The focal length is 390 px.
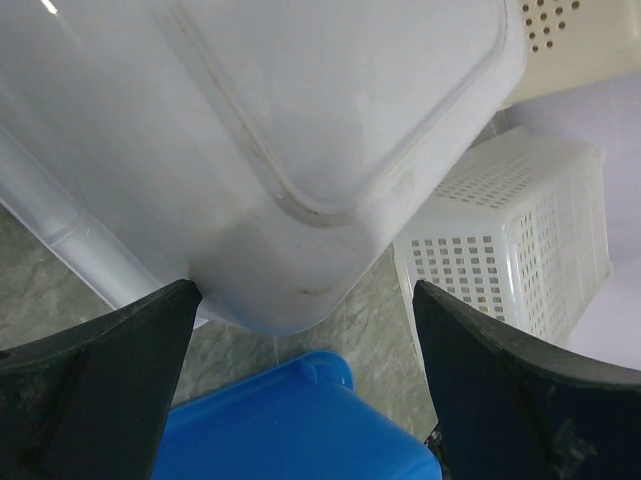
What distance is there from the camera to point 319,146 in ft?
0.482

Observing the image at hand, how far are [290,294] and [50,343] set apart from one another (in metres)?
0.075

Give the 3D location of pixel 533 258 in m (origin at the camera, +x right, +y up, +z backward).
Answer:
(0.209, -0.015, -0.380)

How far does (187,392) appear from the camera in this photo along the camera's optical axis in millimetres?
267

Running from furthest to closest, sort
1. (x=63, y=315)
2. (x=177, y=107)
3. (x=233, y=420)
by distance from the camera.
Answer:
(x=233, y=420) → (x=63, y=315) → (x=177, y=107)

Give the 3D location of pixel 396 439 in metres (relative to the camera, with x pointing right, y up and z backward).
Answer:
(0.048, -0.125, -0.246)

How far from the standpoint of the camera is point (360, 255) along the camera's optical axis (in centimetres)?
16.0

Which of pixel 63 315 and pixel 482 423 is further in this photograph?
pixel 63 315

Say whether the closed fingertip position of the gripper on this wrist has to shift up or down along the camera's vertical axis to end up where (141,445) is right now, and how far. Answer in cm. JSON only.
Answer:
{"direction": "down", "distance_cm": 3.5}

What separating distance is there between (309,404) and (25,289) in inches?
7.60

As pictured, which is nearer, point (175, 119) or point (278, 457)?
point (175, 119)

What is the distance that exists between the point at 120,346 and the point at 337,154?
10.0cm

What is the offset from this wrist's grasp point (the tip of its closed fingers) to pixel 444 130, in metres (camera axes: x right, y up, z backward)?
(0.060, 0.074, -0.044)

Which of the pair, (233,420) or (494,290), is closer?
(233,420)

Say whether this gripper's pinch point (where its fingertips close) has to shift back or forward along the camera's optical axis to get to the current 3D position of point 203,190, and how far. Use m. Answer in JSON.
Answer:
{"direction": "back", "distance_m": 0.025}

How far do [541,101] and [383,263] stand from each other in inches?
14.59

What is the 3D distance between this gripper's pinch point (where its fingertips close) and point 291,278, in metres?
0.015

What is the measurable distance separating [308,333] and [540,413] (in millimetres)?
274

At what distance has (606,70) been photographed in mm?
259

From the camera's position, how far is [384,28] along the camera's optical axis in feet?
0.537

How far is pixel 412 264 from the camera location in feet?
1.309

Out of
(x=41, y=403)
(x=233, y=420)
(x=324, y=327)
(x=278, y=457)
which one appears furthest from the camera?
(x=324, y=327)

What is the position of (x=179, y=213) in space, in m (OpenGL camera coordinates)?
(-0.045, 0.009, -0.125)

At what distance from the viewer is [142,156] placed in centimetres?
11.7

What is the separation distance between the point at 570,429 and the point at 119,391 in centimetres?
9.1

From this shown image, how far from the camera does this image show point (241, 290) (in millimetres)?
136

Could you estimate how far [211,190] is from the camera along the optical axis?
0.411 feet
